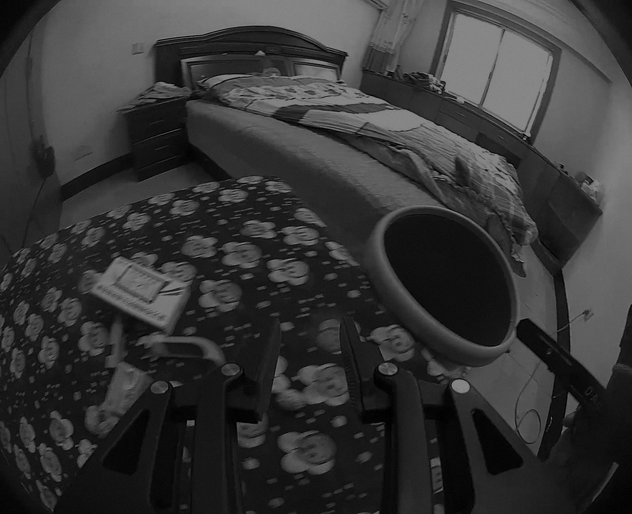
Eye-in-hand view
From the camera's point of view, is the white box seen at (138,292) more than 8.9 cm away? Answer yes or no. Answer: yes
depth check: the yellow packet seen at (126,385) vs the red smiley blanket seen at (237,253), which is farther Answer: the red smiley blanket
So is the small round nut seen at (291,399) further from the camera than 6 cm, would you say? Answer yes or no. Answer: yes
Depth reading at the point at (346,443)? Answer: 14.1 cm
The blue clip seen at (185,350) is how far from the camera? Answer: 16.2 cm
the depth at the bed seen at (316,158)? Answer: 74.9 cm
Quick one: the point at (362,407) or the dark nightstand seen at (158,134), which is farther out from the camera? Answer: the dark nightstand seen at (158,134)
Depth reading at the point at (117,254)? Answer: 22.0 cm
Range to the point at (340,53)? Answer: 201.3 cm
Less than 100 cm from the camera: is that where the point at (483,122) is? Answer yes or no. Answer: no
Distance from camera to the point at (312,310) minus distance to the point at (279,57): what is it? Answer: -138.1 cm
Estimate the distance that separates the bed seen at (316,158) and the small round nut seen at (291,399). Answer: 73.9 cm
